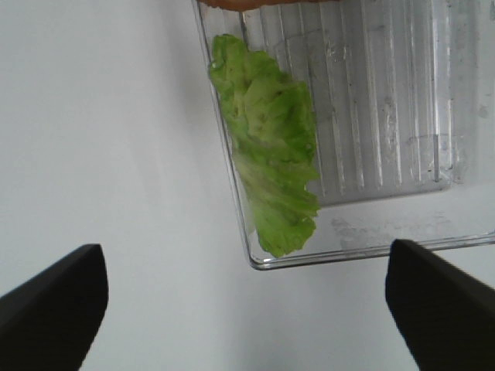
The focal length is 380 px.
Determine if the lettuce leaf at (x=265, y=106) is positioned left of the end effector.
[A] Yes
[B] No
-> B
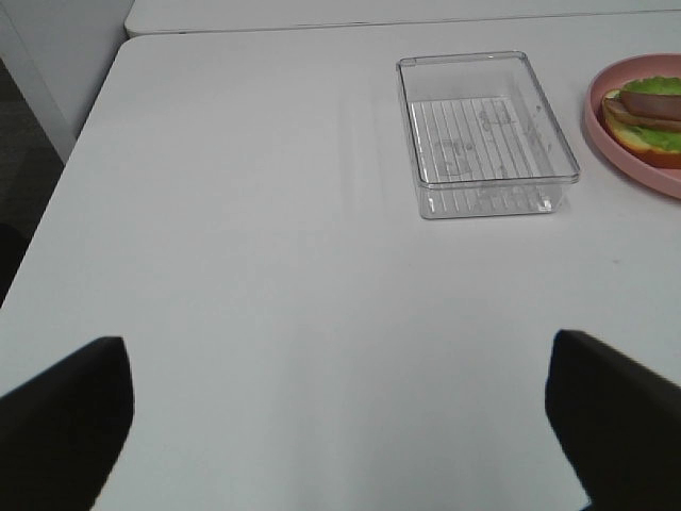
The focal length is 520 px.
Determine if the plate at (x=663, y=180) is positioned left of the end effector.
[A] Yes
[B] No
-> B
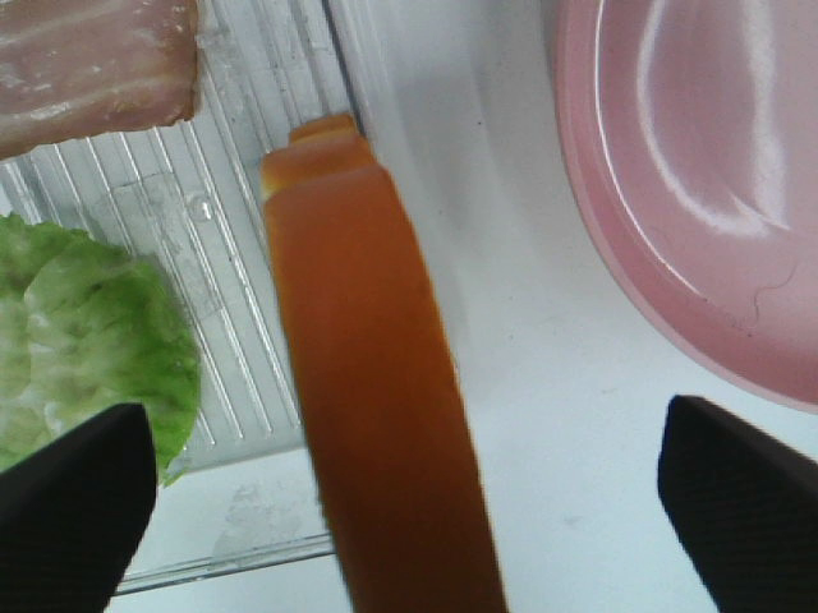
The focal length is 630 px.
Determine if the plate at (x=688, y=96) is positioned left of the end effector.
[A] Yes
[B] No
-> B
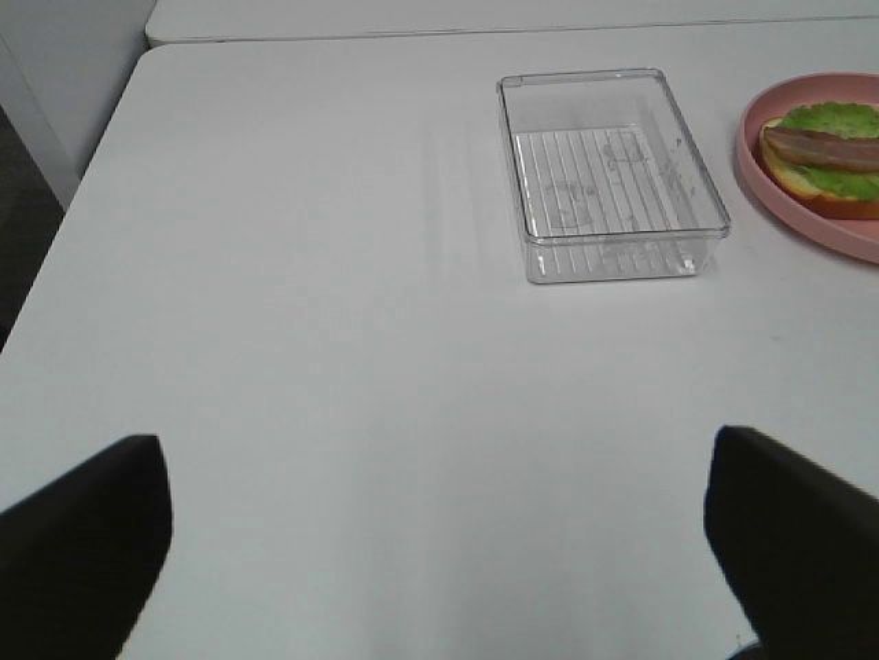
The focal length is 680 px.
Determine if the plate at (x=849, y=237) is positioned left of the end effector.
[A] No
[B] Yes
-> A
